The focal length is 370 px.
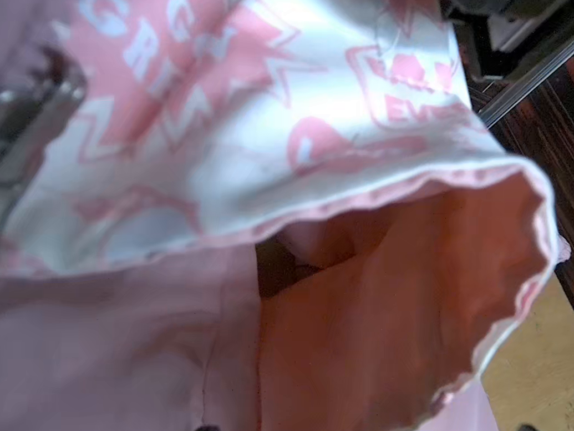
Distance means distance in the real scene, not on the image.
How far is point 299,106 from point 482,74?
0.201 ft

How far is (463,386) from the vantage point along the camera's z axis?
8.9 centimetres

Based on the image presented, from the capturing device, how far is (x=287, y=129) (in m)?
0.07

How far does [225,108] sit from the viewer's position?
0.07m

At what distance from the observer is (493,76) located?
0.10 meters

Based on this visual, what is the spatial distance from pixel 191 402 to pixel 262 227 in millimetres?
219

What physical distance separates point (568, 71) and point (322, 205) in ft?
2.88

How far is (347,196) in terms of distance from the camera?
6.0 centimetres

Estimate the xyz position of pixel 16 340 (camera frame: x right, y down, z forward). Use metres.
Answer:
(-0.140, 0.063, 0.230)

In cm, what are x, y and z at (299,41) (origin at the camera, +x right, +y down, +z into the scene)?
(0.4, -3.5, 8.5)

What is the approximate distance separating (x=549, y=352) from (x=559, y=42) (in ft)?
1.84

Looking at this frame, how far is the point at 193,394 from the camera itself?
245 mm

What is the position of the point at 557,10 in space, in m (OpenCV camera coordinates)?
(0.063, -0.045, 0.080)

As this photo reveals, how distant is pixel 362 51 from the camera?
0.298 feet

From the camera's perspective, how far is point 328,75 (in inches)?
3.27

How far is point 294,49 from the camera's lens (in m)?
0.08

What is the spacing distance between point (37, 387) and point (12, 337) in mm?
28
